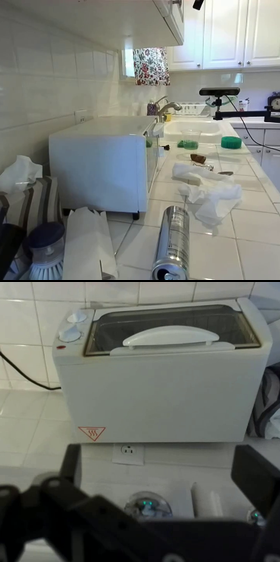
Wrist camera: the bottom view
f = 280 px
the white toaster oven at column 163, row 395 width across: 35 centimetres
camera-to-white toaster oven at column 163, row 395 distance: 52 centimetres
